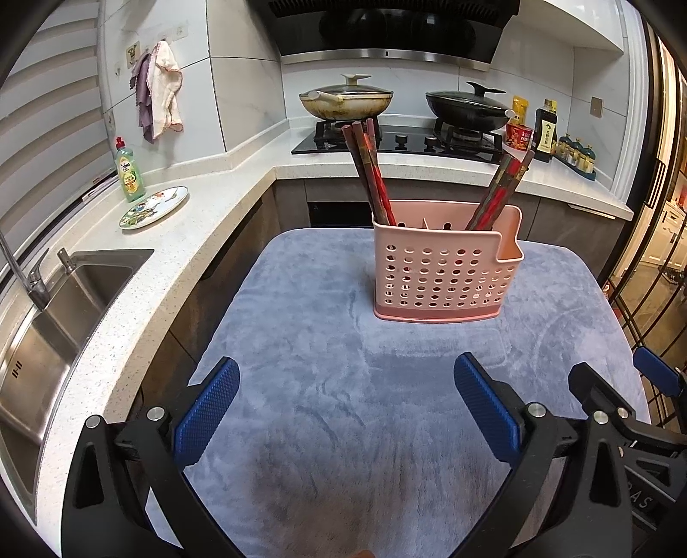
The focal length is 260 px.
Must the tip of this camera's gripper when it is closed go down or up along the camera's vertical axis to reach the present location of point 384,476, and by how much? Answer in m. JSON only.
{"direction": "down", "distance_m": 0.156}

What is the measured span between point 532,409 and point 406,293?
25.3cm

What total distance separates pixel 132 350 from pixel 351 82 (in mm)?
889

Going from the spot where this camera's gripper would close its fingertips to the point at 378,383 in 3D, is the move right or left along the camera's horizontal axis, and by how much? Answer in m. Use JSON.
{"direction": "right", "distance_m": 0.039}

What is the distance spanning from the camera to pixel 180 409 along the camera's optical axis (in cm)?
6.9

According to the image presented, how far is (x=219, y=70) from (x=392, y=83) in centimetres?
73.9

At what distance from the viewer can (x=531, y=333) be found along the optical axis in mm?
299

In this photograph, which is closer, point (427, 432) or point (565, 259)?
point (427, 432)

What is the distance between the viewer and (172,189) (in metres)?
0.576

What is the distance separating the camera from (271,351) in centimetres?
32.0

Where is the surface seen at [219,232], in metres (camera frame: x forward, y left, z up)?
(0.440, 0.227, 0.084)

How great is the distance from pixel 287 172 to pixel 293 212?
134mm

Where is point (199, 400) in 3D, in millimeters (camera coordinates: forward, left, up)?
(76, 51, -43)

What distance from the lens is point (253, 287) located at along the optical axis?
1.351 ft

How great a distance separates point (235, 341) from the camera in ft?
1.097

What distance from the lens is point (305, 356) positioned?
313mm

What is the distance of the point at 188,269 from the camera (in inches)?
14.12

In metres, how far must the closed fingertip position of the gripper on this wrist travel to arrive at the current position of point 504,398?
0.081

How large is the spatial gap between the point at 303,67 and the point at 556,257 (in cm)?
117.6

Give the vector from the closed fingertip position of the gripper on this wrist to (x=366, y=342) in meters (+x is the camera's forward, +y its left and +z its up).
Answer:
(0.192, -0.028, -0.045)

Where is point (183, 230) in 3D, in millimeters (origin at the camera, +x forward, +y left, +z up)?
(434, 309, 93)

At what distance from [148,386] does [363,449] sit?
0.295m

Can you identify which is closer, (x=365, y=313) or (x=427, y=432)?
(x=427, y=432)

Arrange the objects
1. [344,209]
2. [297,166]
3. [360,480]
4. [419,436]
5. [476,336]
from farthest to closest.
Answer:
1. [344,209]
2. [297,166]
3. [476,336]
4. [419,436]
5. [360,480]

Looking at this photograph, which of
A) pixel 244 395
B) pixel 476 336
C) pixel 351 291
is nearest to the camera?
pixel 244 395

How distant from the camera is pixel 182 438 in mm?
58

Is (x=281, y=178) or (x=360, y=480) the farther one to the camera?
(x=281, y=178)
